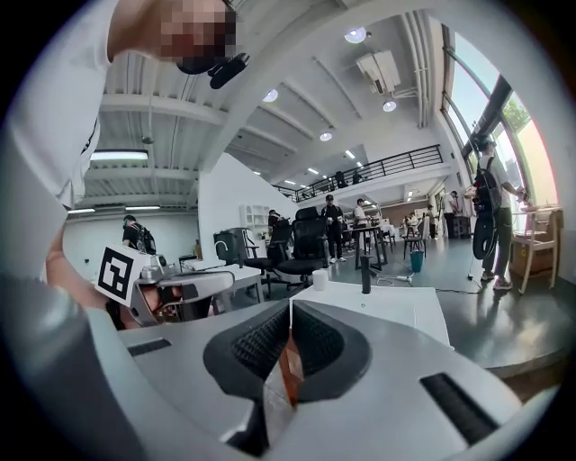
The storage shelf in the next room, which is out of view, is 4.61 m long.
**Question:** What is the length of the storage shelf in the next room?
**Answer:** The storage shelf in the next room is 4.61 m long.

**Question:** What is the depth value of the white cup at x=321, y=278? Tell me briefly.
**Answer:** From where the picture was taken, the white cup at x=321, y=278 is about 74cm away.

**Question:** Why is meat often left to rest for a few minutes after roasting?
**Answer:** Resting helps the meat keep more of its juices when it is cut.

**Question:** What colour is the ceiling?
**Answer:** White

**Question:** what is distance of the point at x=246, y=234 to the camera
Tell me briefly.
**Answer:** The z-distance from the camera to the point at x=246, y=234 is 295cm.

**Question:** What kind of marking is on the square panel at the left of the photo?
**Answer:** A black and white square fiducial-style code

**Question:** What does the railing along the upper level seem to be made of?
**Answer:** The railing seems to be made of metal.

